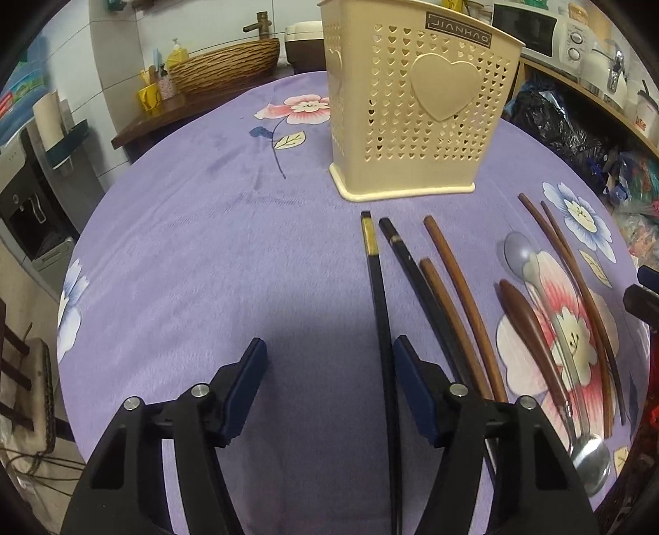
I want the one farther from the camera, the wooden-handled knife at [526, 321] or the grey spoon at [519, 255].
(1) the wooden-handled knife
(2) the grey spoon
2
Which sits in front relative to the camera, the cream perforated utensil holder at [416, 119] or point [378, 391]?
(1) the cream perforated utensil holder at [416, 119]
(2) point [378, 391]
2
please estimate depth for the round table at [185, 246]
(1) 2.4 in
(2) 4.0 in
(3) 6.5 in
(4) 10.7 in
3
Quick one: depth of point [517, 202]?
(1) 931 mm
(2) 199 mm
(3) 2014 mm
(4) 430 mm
2
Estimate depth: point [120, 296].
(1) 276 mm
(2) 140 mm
2
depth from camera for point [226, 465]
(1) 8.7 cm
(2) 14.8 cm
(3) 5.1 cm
1
